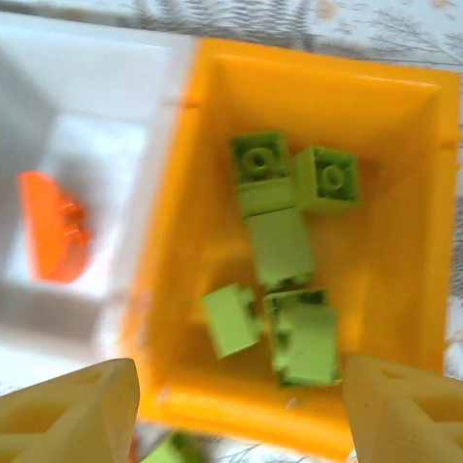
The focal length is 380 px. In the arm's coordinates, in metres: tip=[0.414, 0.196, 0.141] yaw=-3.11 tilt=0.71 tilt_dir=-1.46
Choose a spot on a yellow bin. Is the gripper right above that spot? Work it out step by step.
Yellow bin: pixel (407, 193)
Spot straight below the gripper: (254, 352)
Error right in the image ≈ 0.077 m
Error up in the image ≈ 0.075 m
Image right, in the arm's axes = (cos(yaw), sin(yaw)) = (cos(-3.11), sin(-3.11)) = (-1.000, -0.032)
Image up, in the arm's axes = (-sin(yaw), cos(yaw)) = (0.032, -1.000)
Move = error right × image right + error up × image up = 0.077 × (-1.000, -0.032) + 0.075 × (0.032, -1.000) = (-0.075, -0.077) m
Goal = tip + move = (0.414, 0.196) + (-0.075, -0.077) = (0.339, 0.119) m
Length of the move = √((-0.075)² + (-0.077)²) = 0.107 m
Lined up (within 0.02 m)? 0.107 ≥ 0.02, so no
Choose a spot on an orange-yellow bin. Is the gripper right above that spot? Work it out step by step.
Orange-yellow bin: pixel (388, 193)
Spot straight below the gripper: (254, 352)
Error right in the image ≈ 0.078 m
Error up in the image ≈ 0.085 m
Image right, in the arm's axes = (cos(yaw), sin(yaw)) = (cos(-3.11), sin(-3.11)) = (-1.000, -0.032)
Image up, in the arm's axes = (-sin(yaw), cos(yaw)) = (0.032, -1.000)
Move = error right × image right + error up × image up = 0.078 × (-1.000, -0.032) + 0.085 × (0.032, -1.000) = (-0.075, -0.087) m
Goal = tip + move = (0.414, 0.196) + (-0.075, -0.087) = (0.339, 0.109) m
Length of the move = √((-0.075)² + (-0.087)²) = 0.115 m
Lined up (within 0.02 m)? 0.115 ≥ 0.02, so no
